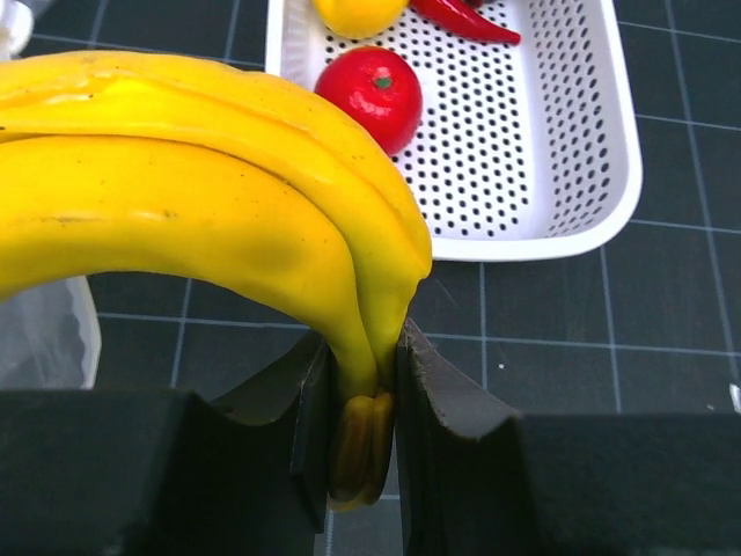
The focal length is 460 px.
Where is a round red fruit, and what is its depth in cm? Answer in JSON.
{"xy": [368, 81], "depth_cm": 29.2}
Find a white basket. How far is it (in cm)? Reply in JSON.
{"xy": [521, 165], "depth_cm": 37.3}
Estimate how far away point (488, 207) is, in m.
0.363
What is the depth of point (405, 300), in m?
0.109
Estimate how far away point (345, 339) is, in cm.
10.4
